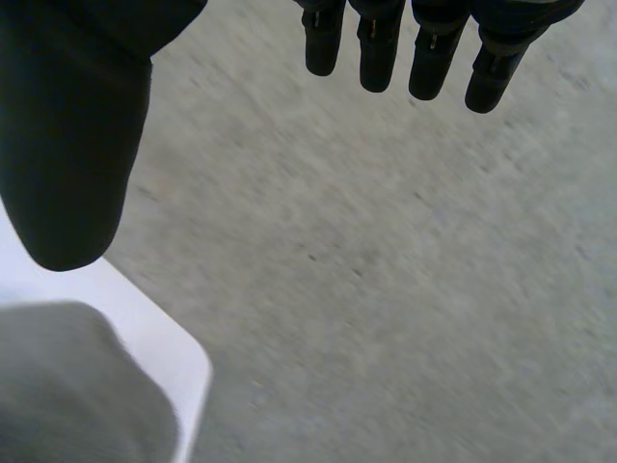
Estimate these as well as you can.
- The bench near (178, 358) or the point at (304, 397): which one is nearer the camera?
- The bench near (178, 358) is nearer the lens.
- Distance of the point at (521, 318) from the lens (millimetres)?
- The point at (521, 318) sits about 610 millimetres away.
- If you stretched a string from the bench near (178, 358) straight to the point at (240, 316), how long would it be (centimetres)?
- I'd say 11.0 centimetres.
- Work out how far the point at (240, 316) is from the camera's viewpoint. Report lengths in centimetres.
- About 56.8 centimetres.
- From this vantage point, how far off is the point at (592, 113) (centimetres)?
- It's about 56.2 centimetres away.
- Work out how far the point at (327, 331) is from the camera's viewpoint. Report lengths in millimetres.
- About 584 millimetres.
